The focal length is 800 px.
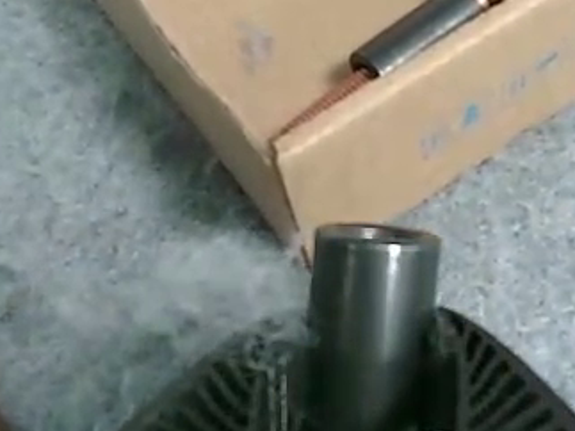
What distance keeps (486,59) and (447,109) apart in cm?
1.3

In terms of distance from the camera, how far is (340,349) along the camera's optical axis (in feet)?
0.40

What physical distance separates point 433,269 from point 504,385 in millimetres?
25

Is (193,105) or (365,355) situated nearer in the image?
(365,355)

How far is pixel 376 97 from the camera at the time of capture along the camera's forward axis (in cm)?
14.9

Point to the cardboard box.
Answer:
(538, 68)

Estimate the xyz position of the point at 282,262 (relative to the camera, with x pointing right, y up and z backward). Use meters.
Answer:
(-0.001, -0.011, -0.193)

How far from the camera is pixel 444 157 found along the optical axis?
18.2 cm

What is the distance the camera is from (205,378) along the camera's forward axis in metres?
0.11

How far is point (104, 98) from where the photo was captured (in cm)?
22.6

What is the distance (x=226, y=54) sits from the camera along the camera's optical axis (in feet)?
0.74

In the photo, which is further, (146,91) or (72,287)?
(146,91)

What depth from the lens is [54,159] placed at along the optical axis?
8.62 inches

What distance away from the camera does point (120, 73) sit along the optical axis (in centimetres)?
23.0

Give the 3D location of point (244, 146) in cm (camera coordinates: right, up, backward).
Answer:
(-0.8, 1.4, -16.2)

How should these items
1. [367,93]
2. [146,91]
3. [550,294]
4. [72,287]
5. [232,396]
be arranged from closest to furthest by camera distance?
[232,396]
[367,93]
[550,294]
[72,287]
[146,91]

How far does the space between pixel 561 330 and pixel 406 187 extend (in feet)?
0.15
